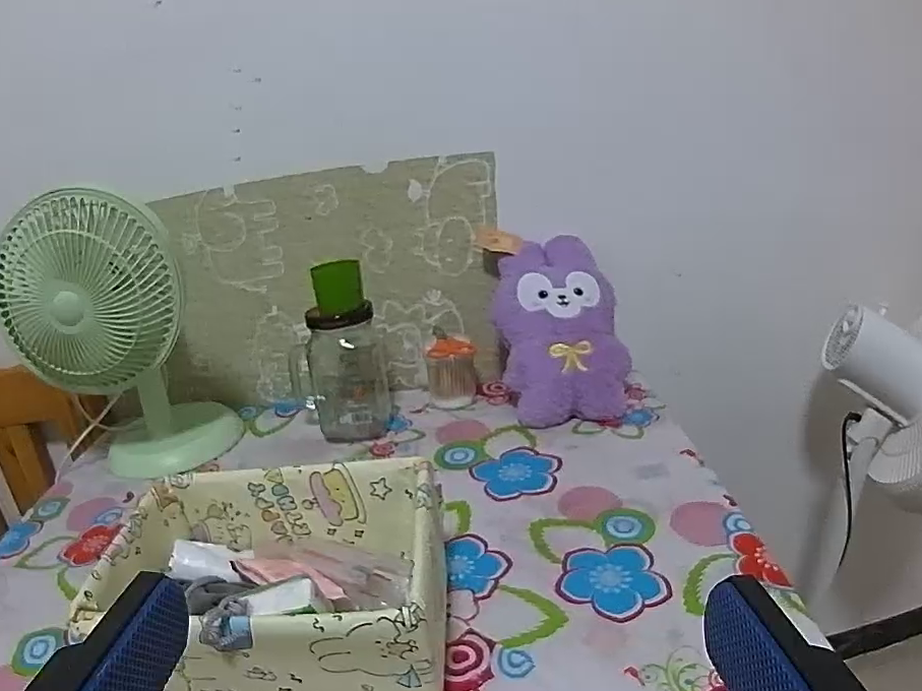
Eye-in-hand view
**If the green desk fan shifted slightly right in the frame, would the horizontal distance between the green desk fan and the purple plush rabbit shrink?
(A) no
(B) yes**
B

**An arrow drawn on the photo from the green desk fan to the purple plush rabbit points which way horizontally, left or right?
(A) right
(B) left**
A

